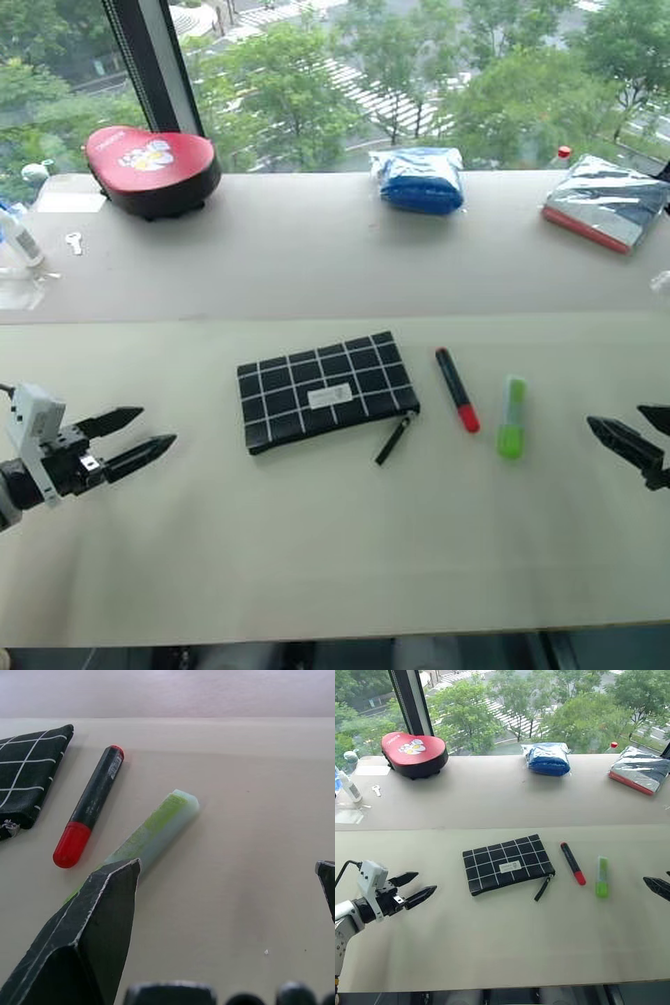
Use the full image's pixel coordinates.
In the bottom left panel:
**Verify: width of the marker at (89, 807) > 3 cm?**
No

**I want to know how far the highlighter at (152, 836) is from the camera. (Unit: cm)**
Approx. 18.6 cm

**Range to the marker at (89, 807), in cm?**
Approx. 21.3 cm

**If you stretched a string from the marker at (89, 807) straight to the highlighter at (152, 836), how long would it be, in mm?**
Approx. 65 mm

